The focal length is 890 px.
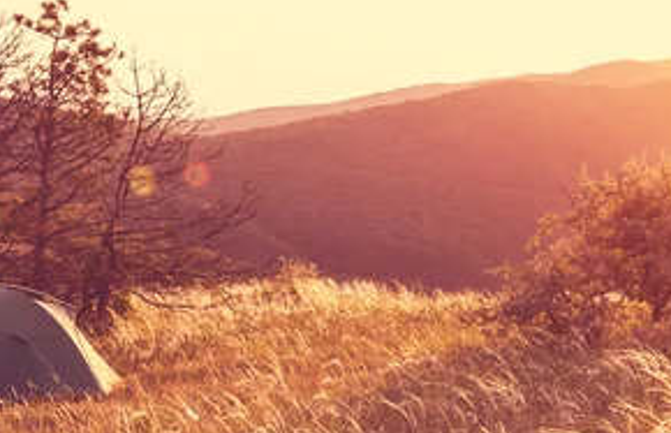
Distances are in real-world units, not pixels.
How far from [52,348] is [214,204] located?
527 centimetres

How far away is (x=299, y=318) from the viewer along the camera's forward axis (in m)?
16.7

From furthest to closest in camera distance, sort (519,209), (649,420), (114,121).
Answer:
(519,209), (114,121), (649,420)

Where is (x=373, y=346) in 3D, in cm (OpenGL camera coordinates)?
(55, -180, -1242)

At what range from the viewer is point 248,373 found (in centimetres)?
1119

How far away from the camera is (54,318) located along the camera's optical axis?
497 inches

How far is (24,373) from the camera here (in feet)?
39.7

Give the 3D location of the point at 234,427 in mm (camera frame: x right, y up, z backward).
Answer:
(-885, -1897, -8247)

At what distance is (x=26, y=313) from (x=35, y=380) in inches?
38.6

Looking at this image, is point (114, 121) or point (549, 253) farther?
point (114, 121)

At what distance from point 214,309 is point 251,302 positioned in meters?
1.28

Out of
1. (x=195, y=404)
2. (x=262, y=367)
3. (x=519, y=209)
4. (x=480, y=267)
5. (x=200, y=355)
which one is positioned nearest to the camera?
(x=195, y=404)

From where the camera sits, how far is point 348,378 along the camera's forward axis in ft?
32.4

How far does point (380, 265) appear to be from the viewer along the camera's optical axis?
6183 cm

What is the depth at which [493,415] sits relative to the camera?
25.1ft

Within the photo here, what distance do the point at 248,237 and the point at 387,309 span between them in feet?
162

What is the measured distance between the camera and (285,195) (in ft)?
254

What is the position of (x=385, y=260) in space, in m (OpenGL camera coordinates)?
(3.57, -3.09, -62.69)

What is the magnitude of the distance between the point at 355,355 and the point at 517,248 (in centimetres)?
5456

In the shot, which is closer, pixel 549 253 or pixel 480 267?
pixel 549 253

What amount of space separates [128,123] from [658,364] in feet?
38.4

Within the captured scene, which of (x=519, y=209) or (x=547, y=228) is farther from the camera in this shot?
(x=519, y=209)

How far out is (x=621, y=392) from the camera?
796 centimetres
